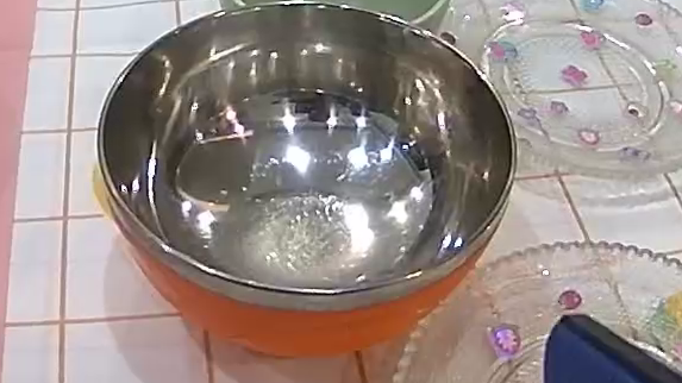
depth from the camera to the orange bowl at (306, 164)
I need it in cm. approximately 30.3 centimeters
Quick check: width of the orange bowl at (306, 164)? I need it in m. approximately 0.124 meters
